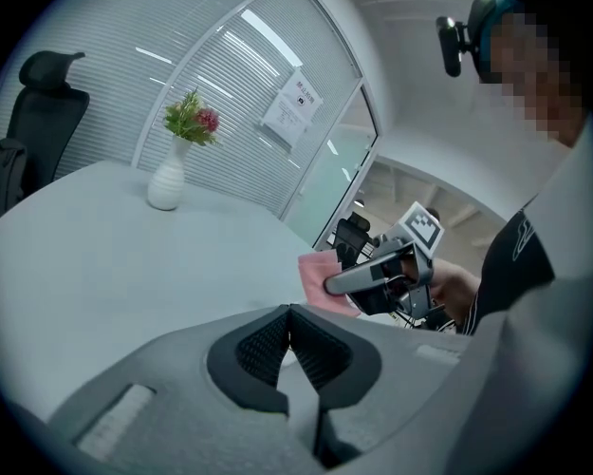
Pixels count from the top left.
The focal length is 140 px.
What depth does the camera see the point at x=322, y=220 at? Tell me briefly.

The point at x=322, y=220 sits about 6.9 feet away.

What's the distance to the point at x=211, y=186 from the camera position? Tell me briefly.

Around 2.5 feet.

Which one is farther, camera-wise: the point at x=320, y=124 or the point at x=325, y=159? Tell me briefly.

The point at x=325, y=159 is deeper.

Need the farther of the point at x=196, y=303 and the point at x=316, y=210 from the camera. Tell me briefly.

The point at x=316, y=210 is the farther one.

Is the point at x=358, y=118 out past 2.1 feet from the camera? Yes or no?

yes

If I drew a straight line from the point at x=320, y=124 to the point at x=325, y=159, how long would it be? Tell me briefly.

3.4 feet

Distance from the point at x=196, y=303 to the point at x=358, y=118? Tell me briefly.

Looks like 7.7 feet.

